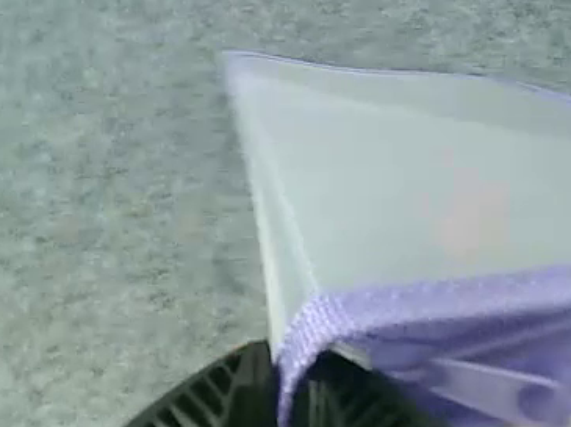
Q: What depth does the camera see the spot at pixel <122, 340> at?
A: ~21.5 cm
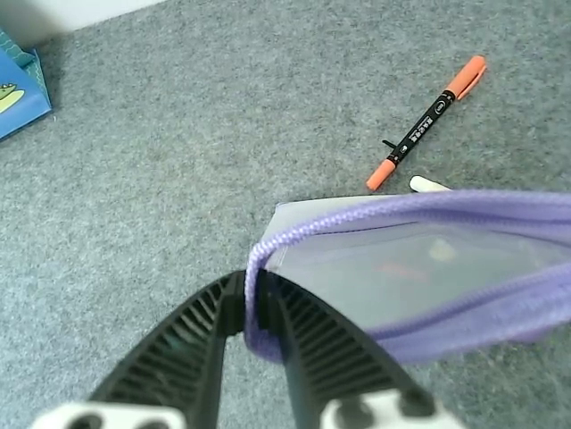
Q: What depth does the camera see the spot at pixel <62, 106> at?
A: ~30.5 cm
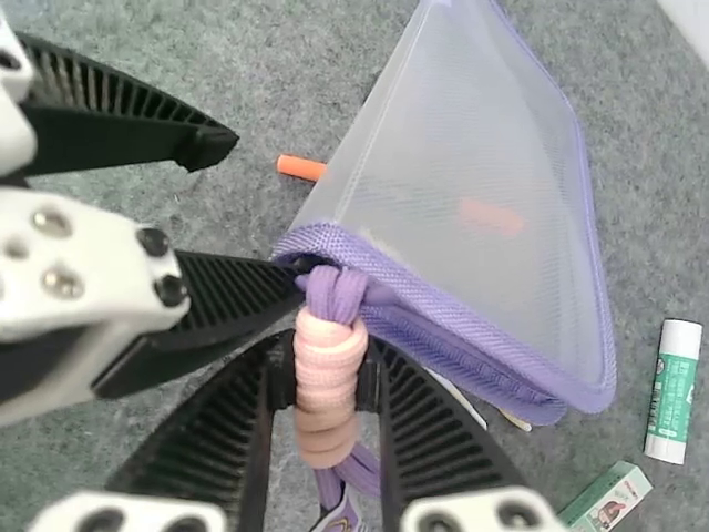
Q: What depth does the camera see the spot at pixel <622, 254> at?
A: ~31.3 cm
